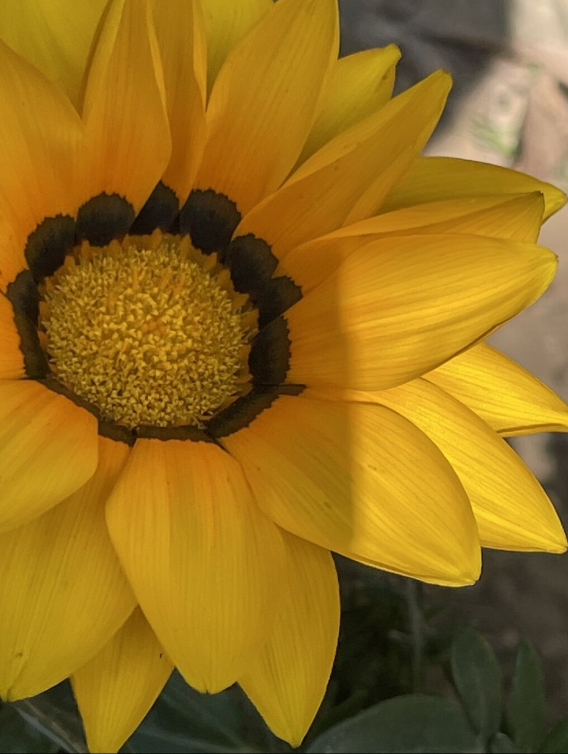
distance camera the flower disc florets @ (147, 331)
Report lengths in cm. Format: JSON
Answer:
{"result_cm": 14.6}
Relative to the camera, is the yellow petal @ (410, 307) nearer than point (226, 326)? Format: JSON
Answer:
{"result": true}
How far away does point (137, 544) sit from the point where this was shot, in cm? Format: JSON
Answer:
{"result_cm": 12.2}
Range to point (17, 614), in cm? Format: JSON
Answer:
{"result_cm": 12.1}
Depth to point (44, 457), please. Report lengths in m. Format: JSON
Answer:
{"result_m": 0.122}
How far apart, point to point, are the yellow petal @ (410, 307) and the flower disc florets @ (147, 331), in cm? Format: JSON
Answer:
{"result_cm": 3.4}
